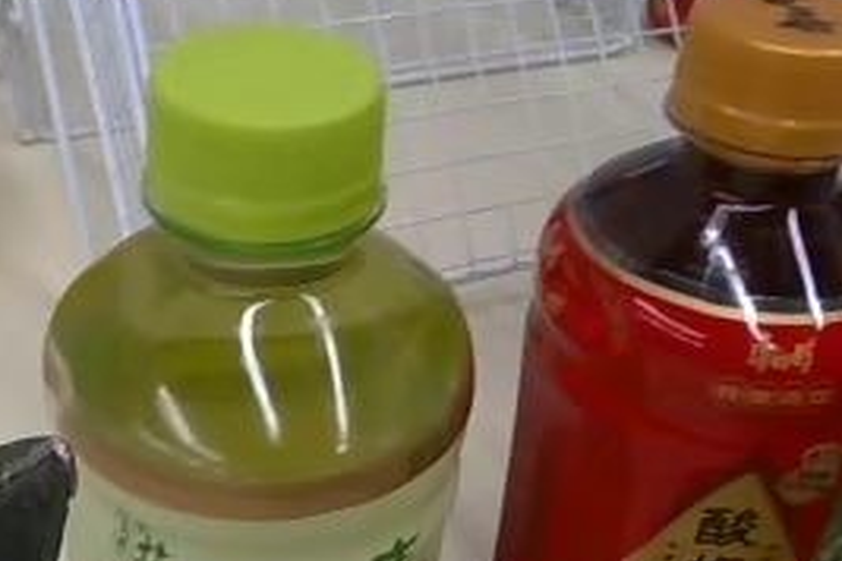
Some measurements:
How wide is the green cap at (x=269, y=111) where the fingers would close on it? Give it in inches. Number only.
1.2
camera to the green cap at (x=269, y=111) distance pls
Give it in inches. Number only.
5.9
